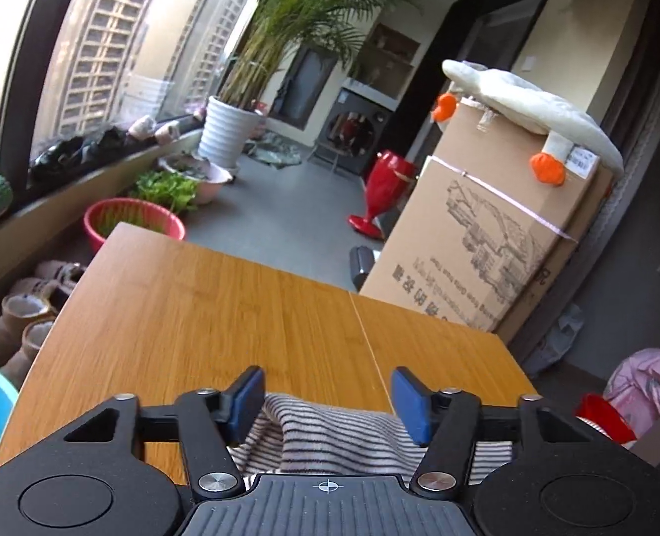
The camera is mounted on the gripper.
Depth ordering question: the tall cardboard box at x=489, y=250 in front of the plush duck at x=524, y=105 relative to the camera? (yes/no)
Answer:
No.
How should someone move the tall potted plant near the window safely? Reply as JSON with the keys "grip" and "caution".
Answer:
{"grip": "hold the white pot firmly with both hands, low down", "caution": "keep it upright and don't pull on the stems or leaves"}
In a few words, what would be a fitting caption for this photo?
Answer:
Gripper at a wooden table by a window
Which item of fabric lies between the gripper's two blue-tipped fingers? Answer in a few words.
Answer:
A striped cloth
Measure how far the plush duck at x=524, y=105 and the surface at x=439, y=154 are from each other. In cm, please.
Answer:
36 centimetres.
